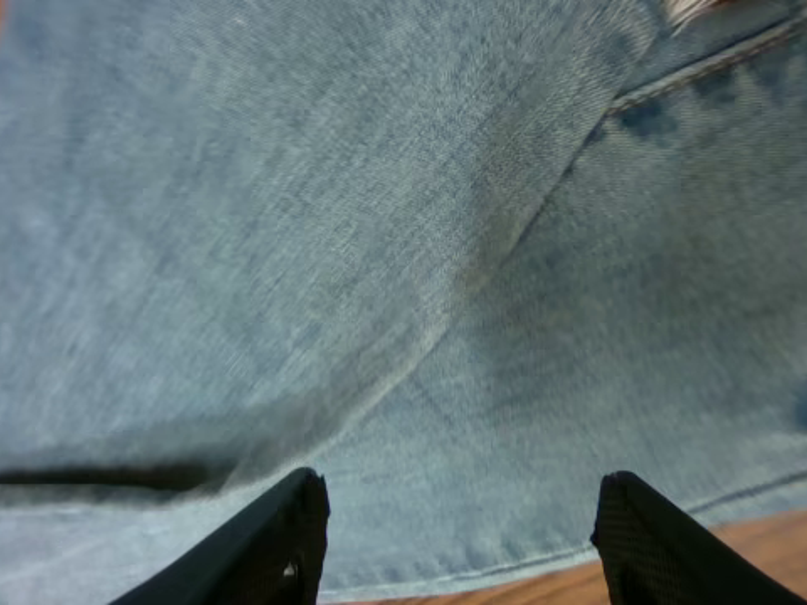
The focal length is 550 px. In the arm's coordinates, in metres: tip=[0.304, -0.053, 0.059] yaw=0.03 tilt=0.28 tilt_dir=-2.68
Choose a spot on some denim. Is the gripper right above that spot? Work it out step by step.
Denim: pixel (456, 251)
Going straight down, the gripper lands at: (523, 304)
Error right in the picture ≈ -0.020 m
Error up in the picture ≈ 0.014 m
Picture right, in the arm's axes = (cos(yaw), sin(yaw)) = (cos(0.03), sin(0.03)) = (1.000, 0.030)
Picture up, in the arm's axes = (-sin(yaw), cos(yaw)) = (-0.030, 1.000)
Move = error right · picture right + error up · picture up = -0.020 · (1.000, 0.030) + 0.014 · (-0.030, 1.000) = (-0.020, 0.013) m
Target = tip + move = (0.304, -0.053) + (-0.020, 0.013) = (0.284, -0.040) m
Length of the move = √((-0.020)² + 0.013²) = 0.024 m
Lined up (within 0.02 m)? 0.024 ≥ 0.02, so no
